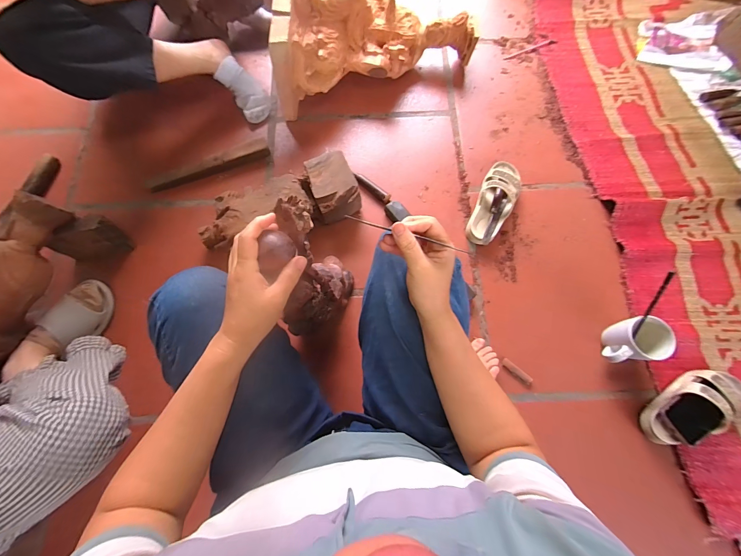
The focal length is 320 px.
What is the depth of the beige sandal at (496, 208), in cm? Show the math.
Opposite edges: (510, 163), (475, 244)
Actual size ≈ 22.1 cm
Size in the image = sqrt((510 - 475)^2 + (244 - 163)^2) = 88 px
Depth = focal length * actual size / size in the image = 320 * 22.1 / 88 = 80.4 cm
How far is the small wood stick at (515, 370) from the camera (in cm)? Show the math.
Opposite edges: (501, 359), (532, 385)
Actual size ≈ 8.8 cm
Size in the image = sqrt((532 - 501)^2 + (385 - 359)^2) = 40 px
Depth = focal length * actual size / size in the image = 320 * 8.8 / 40 = 70.4 cm
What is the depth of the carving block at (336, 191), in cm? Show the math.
Opposite edges: (324, 152), (343, 219)
Actual size ≈ 16.7 cm
Size in the image = sqrt((343 - 324)^2 + (219 - 152)^2) = 70 px
Depth = focal length * actual size / size in the image = 320 * 16.7 / 70 = 76.3 cm
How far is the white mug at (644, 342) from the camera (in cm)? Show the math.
Opposite edges: (600, 340), (675, 337)
Actual size ≈ 15.7 cm
Size in the image = sqrt((675 - 600)^2 + (340 - 337)^2) = 75 px
Depth = focal length * actual size / size in the image = 320 * 15.7 / 75 = 67.0 cm
